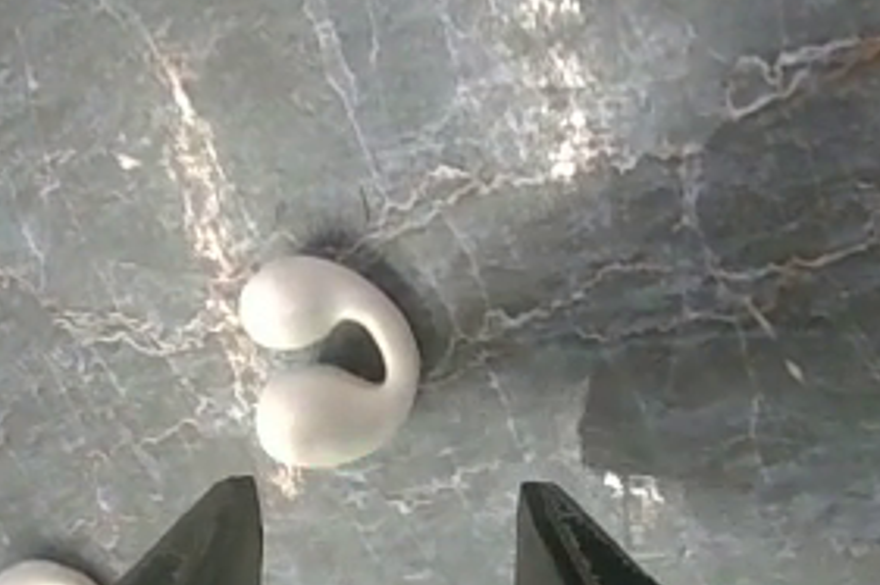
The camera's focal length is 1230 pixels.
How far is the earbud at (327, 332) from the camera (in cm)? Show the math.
Physical size ≈ 2.7 cm
Edges: (316, 259), (348, 459)
Apparent size = √((348 - 316)² + (459 - 259)²) = 203 px
Distance = focal length · physical size / apparent size = 1230 · 2.7 / 203 = 16.4 cm
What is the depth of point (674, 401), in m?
0.148
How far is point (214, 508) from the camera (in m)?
0.133
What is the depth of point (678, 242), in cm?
14.0
